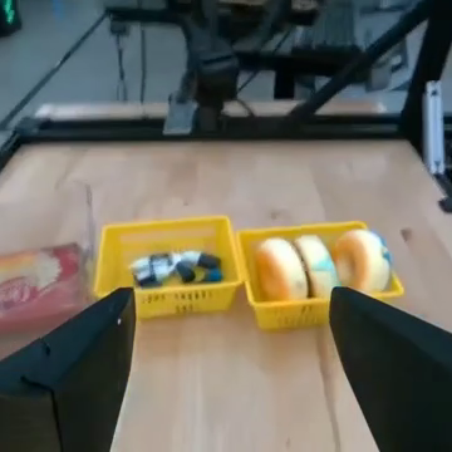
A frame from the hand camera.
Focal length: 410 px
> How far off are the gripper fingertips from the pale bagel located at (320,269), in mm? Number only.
333
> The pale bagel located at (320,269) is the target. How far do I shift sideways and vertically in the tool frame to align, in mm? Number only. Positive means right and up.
[119, -126]
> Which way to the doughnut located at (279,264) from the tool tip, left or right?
right
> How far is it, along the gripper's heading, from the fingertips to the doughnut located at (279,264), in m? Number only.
0.282
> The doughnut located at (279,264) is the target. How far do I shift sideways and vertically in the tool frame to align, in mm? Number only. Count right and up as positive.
[75, -119]
